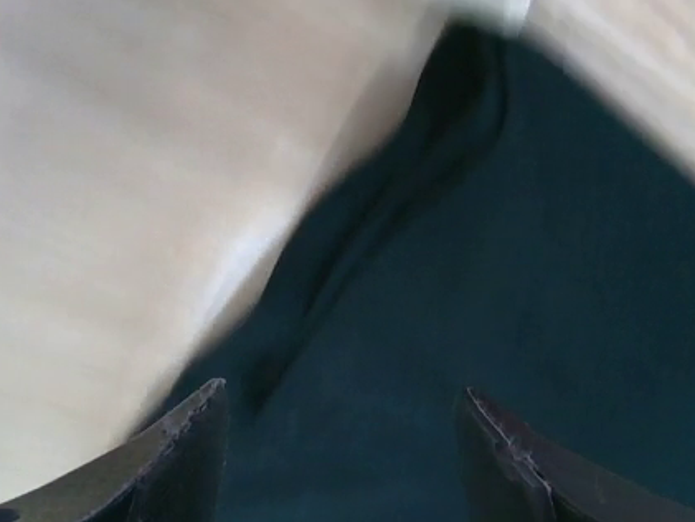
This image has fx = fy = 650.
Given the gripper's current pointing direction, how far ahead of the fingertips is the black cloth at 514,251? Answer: ~71 mm
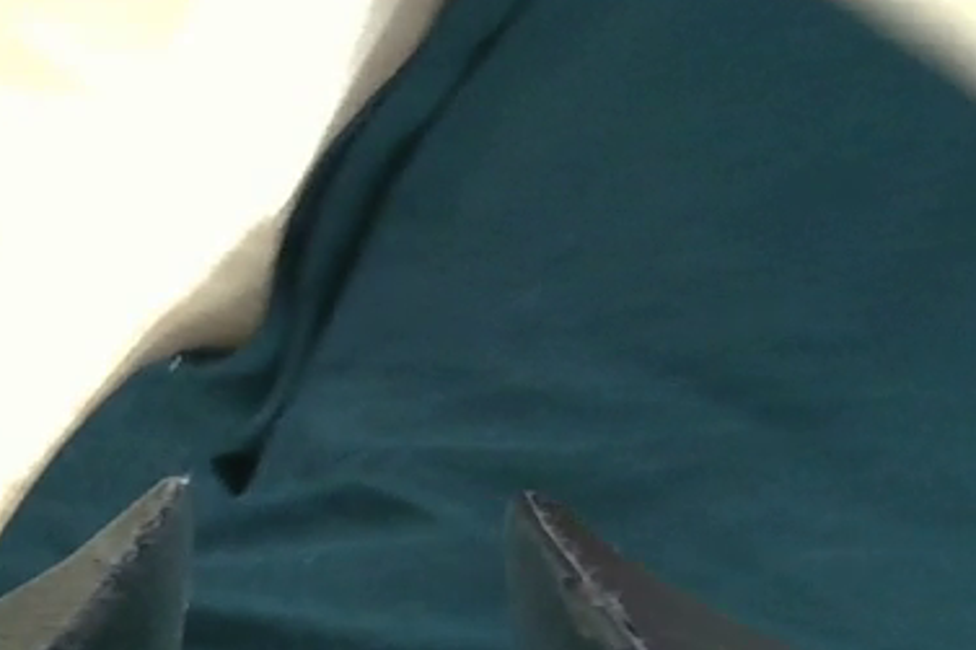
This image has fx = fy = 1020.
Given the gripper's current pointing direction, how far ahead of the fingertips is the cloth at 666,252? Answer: ~79 mm
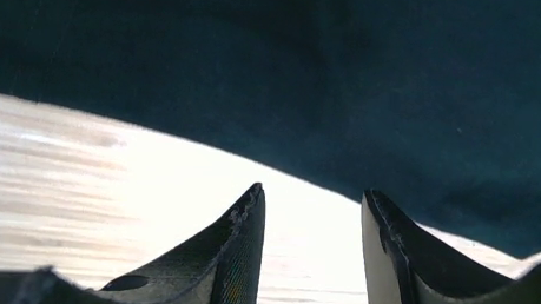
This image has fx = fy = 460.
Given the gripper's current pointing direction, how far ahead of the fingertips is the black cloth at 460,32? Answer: ~42 mm
